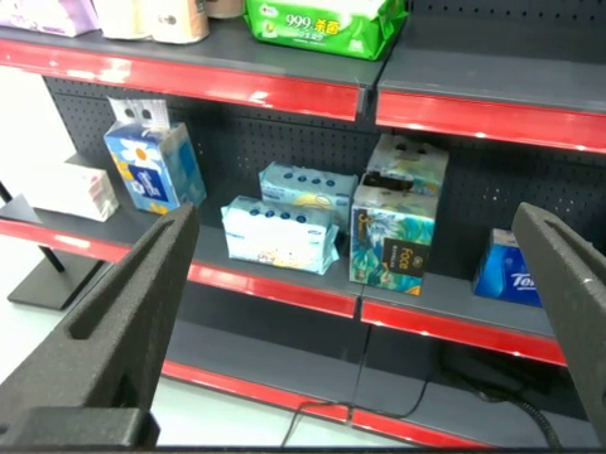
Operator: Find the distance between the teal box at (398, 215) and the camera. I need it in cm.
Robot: 61.9 centimeters
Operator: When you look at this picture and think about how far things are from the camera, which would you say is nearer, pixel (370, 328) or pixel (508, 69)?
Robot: pixel (508, 69)
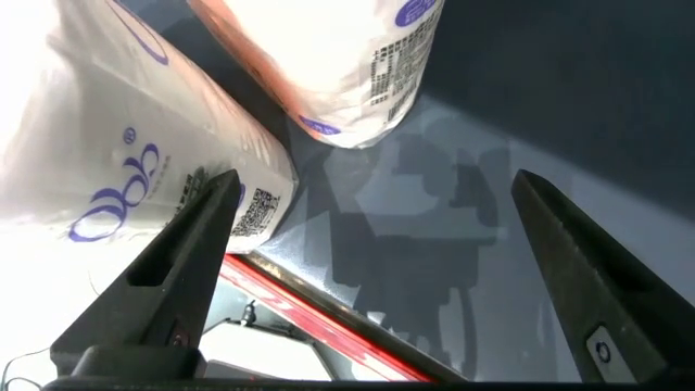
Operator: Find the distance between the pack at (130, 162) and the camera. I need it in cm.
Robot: 9.1 centimeters
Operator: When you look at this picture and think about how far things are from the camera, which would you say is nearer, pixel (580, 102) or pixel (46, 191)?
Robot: pixel (46, 191)
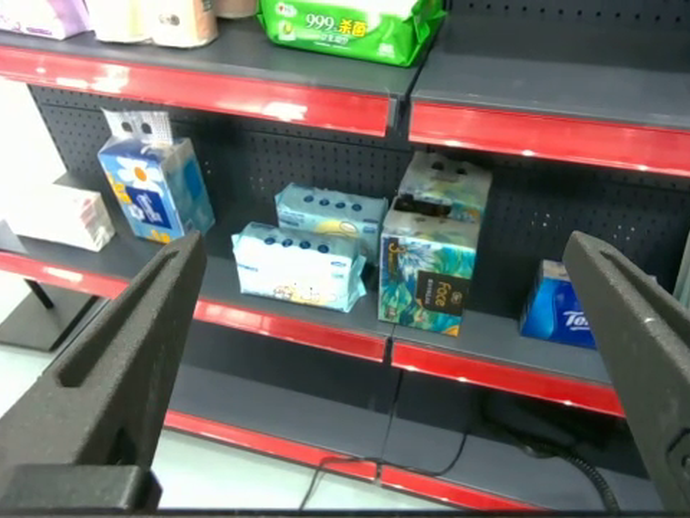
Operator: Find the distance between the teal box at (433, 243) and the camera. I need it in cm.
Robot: 62.2 centimeters
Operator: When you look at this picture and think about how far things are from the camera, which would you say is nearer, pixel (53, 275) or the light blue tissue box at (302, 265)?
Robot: the light blue tissue box at (302, 265)
